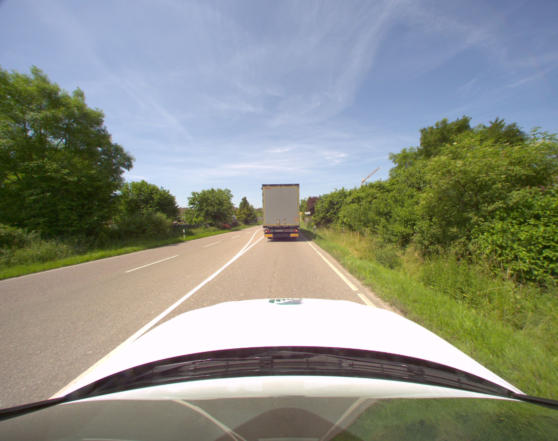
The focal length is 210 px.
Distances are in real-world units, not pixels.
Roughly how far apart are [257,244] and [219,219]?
20917mm

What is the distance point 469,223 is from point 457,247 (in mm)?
790

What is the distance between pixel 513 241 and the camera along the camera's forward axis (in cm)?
491

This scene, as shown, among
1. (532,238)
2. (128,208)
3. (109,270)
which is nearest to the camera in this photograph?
(532,238)

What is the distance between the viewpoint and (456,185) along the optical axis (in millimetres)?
6803

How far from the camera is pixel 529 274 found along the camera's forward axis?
15.1ft

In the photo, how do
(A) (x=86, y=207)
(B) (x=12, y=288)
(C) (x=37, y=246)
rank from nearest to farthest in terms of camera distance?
(B) (x=12, y=288), (C) (x=37, y=246), (A) (x=86, y=207)

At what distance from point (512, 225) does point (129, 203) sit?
23884 mm

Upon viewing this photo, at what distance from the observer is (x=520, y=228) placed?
4993 millimetres

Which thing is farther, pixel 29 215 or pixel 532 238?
pixel 29 215

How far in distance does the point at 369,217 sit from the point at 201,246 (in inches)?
393

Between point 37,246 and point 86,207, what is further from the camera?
point 86,207

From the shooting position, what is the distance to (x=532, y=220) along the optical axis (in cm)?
487

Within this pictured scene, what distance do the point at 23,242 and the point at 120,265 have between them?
6.19 m

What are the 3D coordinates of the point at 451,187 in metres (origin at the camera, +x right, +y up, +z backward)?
(5.32, 0.98, -6.60)

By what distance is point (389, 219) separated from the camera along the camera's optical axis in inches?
393

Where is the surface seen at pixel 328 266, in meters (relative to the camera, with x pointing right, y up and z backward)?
(1.44, -1.48, -6.66)

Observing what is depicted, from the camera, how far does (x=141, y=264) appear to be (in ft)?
25.4

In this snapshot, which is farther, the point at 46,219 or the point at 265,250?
the point at 46,219

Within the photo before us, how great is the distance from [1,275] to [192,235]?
1674 cm

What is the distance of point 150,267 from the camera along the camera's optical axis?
711 cm

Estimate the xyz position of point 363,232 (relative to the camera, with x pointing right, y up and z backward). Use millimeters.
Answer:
(4405, -737, -11386)

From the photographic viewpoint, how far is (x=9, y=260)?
318 inches
